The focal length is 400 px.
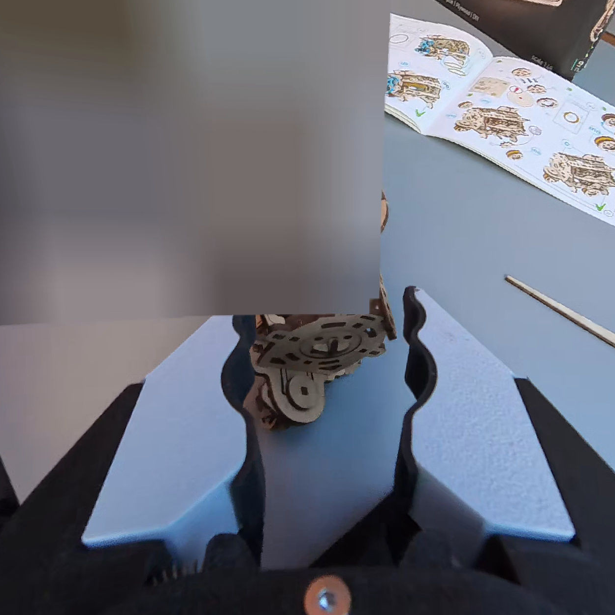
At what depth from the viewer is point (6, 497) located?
7.43 inches

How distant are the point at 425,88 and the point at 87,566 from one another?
1.188 feet

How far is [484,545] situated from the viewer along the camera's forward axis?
59 mm

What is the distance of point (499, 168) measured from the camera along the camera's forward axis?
0.285 m

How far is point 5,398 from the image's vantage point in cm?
19.2

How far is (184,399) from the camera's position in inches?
3.46

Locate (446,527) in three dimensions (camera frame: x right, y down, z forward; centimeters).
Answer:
(2.4, 3.8, 6.4)

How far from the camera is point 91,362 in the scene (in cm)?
20.3

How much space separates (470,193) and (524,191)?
4.0 centimetres

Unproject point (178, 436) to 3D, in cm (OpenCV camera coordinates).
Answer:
(-2.5, 2.5, 7.9)

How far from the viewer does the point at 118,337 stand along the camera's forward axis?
0.210 m

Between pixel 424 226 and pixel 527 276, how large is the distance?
0.070 meters

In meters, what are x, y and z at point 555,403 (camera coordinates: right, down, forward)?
(0.128, 0.049, 0.193)

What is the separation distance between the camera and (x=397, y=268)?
0.774 ft

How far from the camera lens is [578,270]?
0.238m
